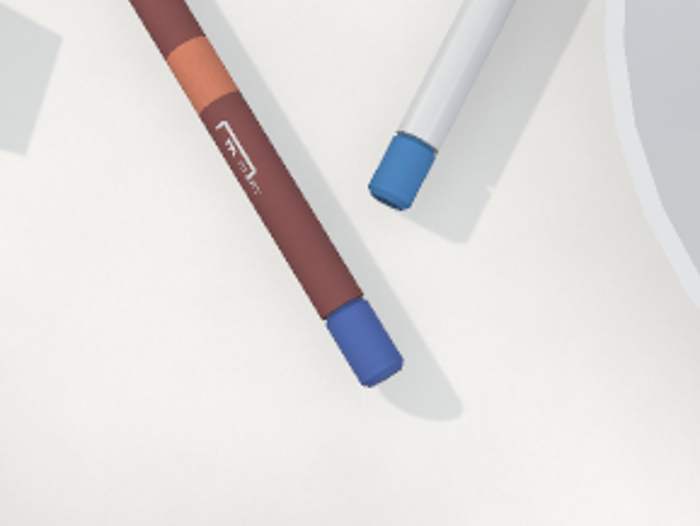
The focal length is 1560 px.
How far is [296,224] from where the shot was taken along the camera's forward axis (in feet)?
0.832

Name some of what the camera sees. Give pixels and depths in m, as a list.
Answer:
- pen [197, 66]: 0.258 m

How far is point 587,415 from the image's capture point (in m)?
0.255

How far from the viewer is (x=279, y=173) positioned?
0.840 ft

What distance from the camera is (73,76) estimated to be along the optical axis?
267 millimetres

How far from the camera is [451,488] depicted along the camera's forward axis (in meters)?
0.254
